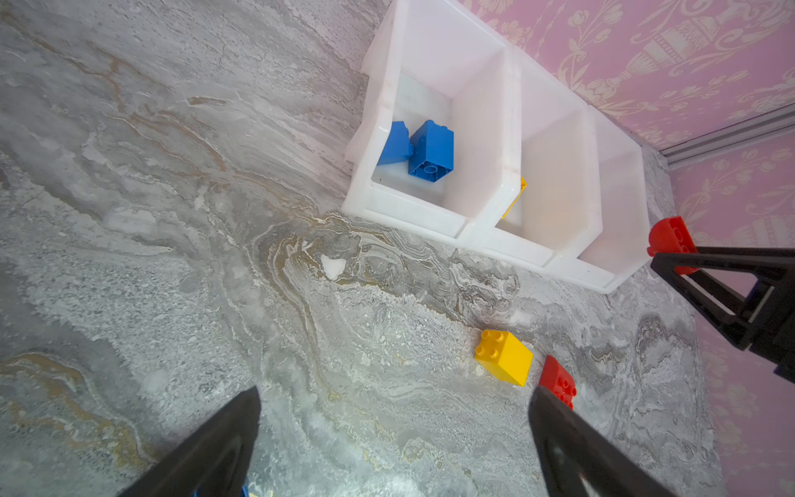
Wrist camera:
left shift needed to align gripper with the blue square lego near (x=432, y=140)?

No

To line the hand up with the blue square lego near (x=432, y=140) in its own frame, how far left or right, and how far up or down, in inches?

Shift 1in right and 2in up.

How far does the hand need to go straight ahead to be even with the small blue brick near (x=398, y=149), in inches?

Close to 8in.

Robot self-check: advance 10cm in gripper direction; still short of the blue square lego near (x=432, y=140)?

Yes

